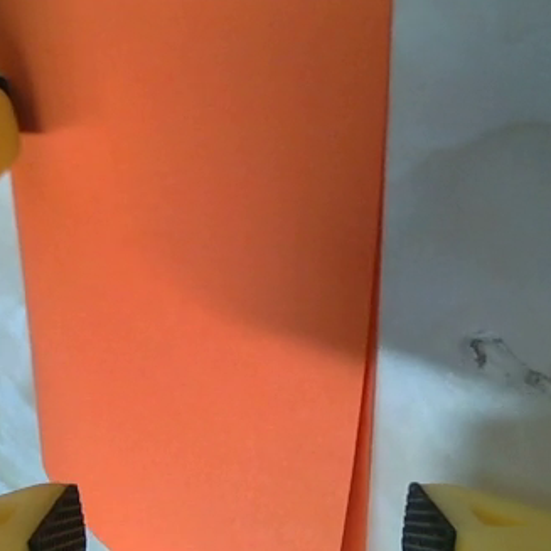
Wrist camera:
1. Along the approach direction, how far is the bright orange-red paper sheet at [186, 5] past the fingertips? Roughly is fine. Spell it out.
Forty-one millimetres
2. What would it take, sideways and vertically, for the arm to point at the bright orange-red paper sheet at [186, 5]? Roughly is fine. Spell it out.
Left nine millimetres, then up sixty-four millimetres
